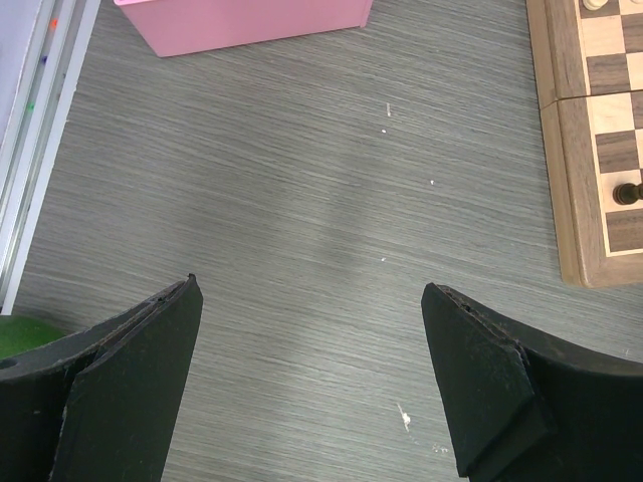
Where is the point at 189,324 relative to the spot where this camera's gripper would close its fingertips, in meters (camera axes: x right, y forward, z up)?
(-0.042, -0.015, -0.010)

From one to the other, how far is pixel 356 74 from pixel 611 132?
19.8 centimetres

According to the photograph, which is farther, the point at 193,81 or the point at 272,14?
the point at 193,81

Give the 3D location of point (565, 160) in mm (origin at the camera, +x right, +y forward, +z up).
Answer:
(184, 296, 63)

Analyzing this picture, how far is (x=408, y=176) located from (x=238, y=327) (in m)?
0.18

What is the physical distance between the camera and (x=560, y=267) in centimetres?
31.3

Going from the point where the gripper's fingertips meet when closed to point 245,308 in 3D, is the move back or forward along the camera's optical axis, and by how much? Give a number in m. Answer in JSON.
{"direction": "forward", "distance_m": 0.157}

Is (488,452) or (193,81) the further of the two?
(193,81)

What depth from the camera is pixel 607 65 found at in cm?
29.4

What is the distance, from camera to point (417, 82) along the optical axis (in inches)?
12.42

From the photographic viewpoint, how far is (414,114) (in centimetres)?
31.5

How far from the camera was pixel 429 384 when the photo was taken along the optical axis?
12.15 inches

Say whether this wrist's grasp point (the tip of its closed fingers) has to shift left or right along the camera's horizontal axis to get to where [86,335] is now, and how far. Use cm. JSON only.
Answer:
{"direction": "left", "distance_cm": 5.1}

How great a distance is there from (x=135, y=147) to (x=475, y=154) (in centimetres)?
27.0

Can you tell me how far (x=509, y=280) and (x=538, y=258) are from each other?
1.15 inches

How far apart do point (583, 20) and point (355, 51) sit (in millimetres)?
172

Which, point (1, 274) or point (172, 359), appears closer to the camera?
point (172, 359)

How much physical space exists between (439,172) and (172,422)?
264 millimetres

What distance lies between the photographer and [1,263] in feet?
1.04

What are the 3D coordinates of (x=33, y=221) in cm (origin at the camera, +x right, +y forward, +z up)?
(-22.7, 30.6, 1.7)

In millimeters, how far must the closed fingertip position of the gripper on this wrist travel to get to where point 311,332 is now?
166

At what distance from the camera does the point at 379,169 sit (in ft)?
1.03

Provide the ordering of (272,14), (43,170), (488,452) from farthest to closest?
(43,170)
(272,14)
(488,452)

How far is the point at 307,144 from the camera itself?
31.2 cm

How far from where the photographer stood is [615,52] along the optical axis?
29.5 cm

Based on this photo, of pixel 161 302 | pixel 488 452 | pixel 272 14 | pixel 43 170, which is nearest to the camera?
pixel 488 452

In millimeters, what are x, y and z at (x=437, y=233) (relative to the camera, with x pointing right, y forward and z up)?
(91, 312, 8)
